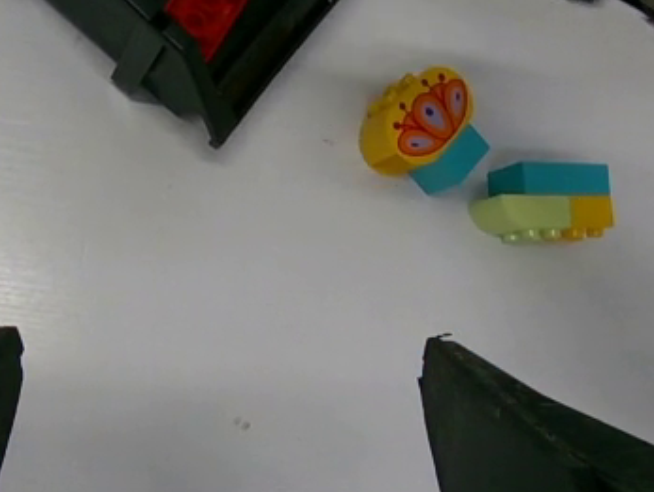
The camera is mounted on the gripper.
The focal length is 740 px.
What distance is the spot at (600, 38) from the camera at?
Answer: The camera is 51.7 cm from the spot at (600, 38).
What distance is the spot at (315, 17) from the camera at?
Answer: The camera is 38.7 cm from the spot at (315, 17).
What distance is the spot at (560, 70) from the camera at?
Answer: The camera is 49.9 cm from the spot at (560, 70).
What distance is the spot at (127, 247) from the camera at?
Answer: The camera is 36.1 cm from the spot at (127, 247).
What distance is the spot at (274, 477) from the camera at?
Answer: The camera is 37.7 cm from the spot at (274, 477).
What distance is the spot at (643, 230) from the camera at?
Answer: The camera is 50.9 cm from the spot at (643, 230).
